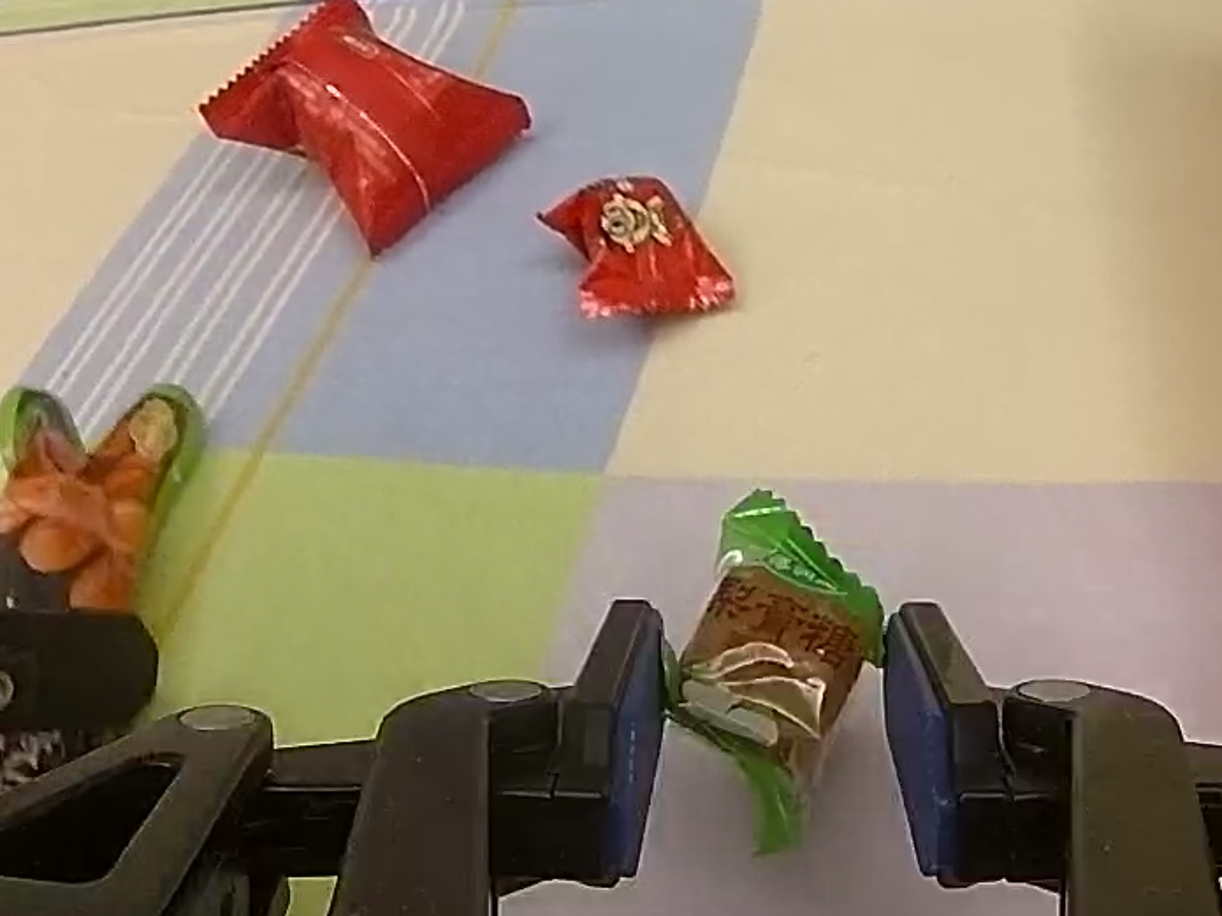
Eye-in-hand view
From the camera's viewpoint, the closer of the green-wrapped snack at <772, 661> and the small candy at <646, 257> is the green-wrapped snack.
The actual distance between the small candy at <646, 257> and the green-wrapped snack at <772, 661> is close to 123 mm.
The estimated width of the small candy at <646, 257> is 25 mm.
